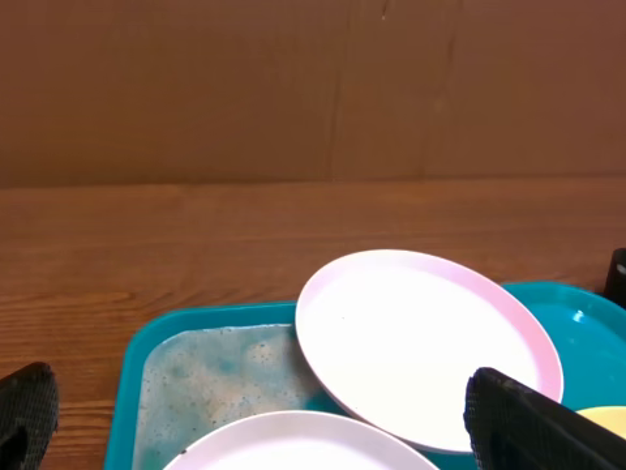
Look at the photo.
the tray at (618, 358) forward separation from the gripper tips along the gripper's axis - 0.184 m
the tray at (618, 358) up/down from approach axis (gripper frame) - 0.159 m down
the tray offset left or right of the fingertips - 0.279 m to the right
